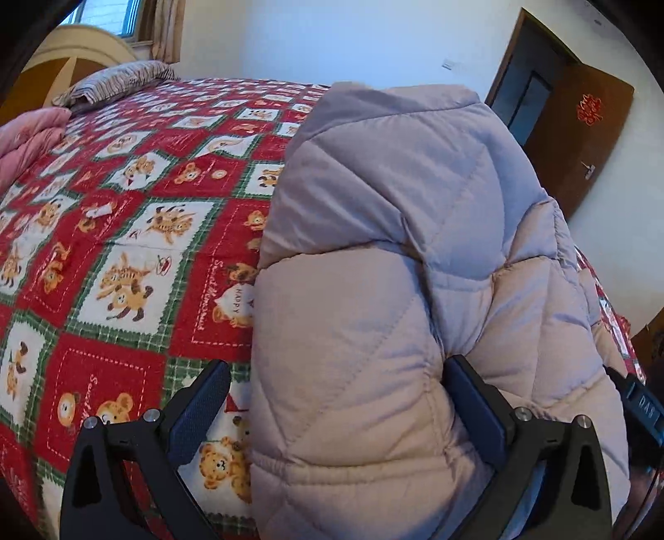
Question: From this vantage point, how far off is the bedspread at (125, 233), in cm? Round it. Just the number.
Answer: 16

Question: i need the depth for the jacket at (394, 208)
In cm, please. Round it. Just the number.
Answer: 9

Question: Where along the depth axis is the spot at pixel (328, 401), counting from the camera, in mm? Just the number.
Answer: 81

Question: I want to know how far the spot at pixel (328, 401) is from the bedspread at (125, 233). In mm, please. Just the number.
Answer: 215

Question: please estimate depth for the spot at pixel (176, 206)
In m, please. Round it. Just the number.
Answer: 0.20

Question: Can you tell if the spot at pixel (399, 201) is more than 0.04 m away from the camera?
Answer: Yes.

